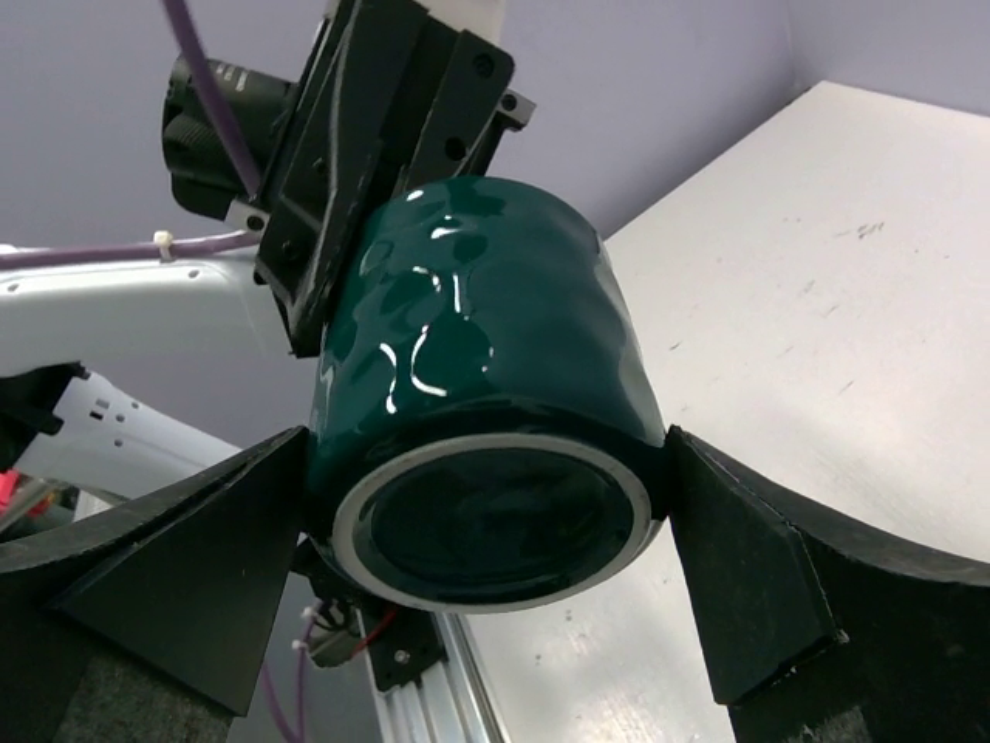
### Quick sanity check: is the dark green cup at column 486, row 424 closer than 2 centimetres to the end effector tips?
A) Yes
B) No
B) No

